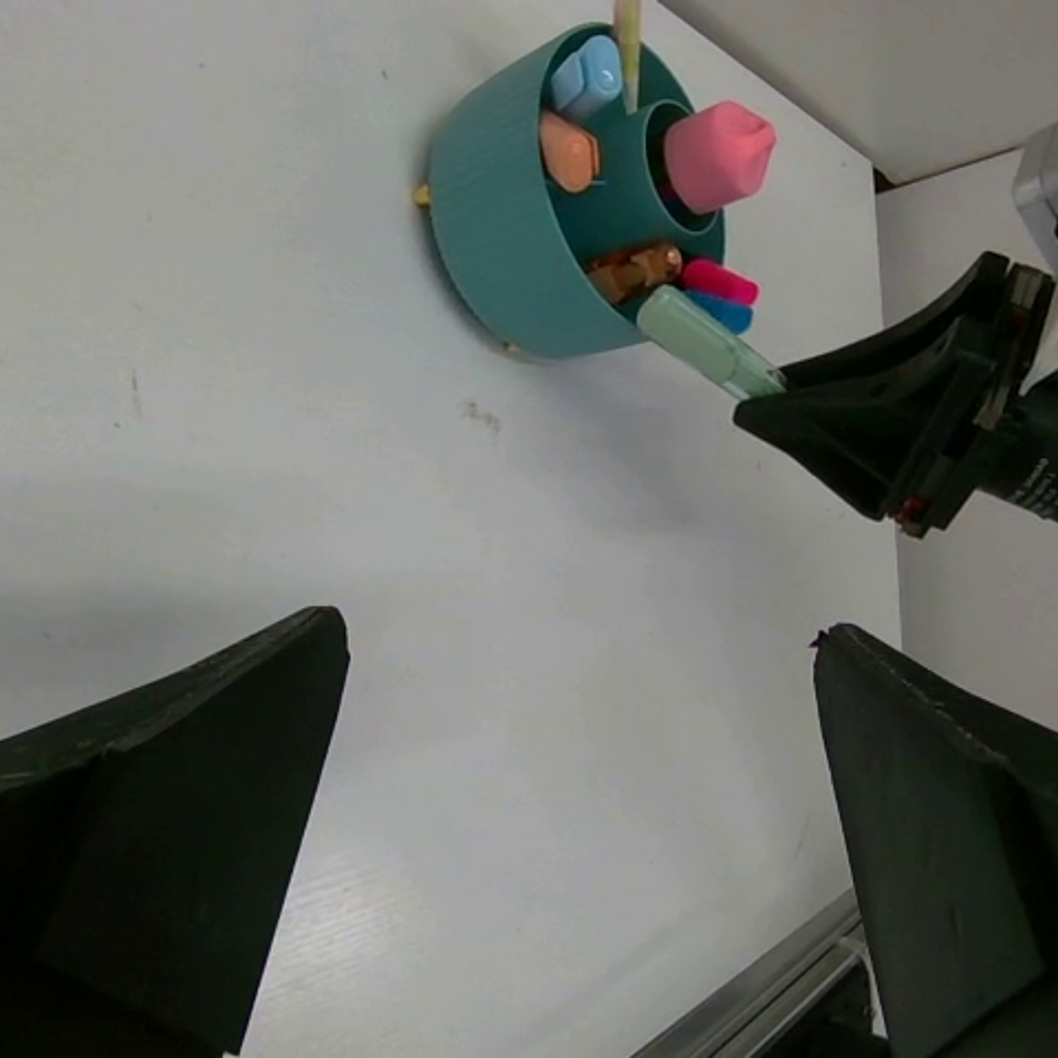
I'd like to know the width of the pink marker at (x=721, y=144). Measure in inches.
Best guess: 2.0 in.
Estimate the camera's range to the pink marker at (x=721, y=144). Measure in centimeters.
Somewhere near 37.2 cm.
